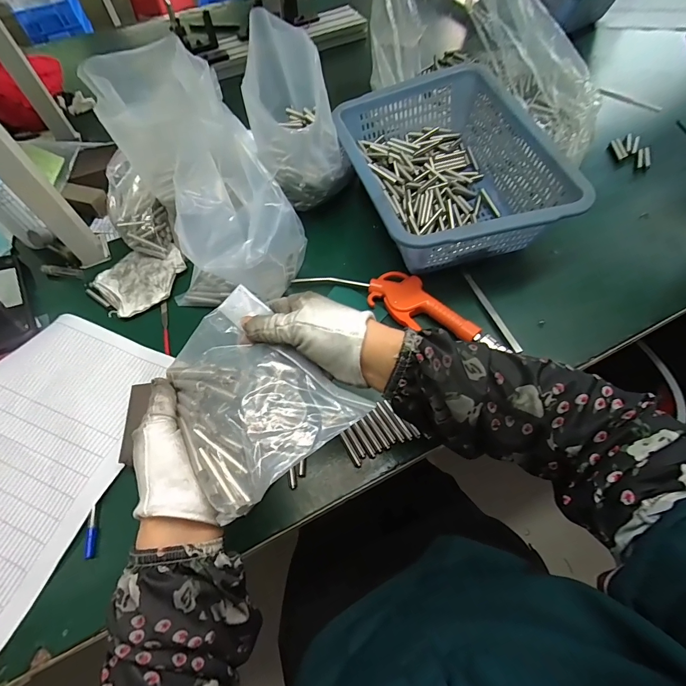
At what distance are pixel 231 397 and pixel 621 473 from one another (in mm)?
261

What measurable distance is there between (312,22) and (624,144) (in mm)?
720

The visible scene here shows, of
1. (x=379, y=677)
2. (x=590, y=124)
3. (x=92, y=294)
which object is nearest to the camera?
(x=379, y=677)

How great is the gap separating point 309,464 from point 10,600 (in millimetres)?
280

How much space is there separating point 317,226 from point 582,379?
46.1 centimetres

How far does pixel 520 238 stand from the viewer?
1.446 feet

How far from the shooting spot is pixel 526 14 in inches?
25.62

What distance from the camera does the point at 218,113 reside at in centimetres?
37.3

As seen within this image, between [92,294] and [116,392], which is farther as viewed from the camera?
[92,294]

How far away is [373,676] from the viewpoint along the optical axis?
26.9 cm

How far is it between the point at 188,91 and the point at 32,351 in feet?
1.117

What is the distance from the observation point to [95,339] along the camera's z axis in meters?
0.434

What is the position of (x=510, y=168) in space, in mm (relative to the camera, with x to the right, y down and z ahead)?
(227, -237, 492)

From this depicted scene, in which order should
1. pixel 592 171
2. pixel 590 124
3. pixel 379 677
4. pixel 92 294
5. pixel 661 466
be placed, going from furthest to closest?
pixel 592 171, pixel 590 124, pixel 92 294, pixel 379 677, pixel 661 466

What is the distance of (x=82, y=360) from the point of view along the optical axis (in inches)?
16.56

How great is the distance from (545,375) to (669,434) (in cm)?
7.6

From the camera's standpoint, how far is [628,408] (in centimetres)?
24.0

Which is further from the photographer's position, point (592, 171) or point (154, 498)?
point (592, 171)

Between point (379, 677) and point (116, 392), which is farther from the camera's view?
point (116, 392)

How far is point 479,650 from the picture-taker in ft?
0.724

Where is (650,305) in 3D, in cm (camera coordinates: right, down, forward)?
(41.6, -5.0, 49.1)

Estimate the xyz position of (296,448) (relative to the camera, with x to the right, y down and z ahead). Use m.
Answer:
(-0.031, 0.070, 0.240)

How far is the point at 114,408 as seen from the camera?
397mm
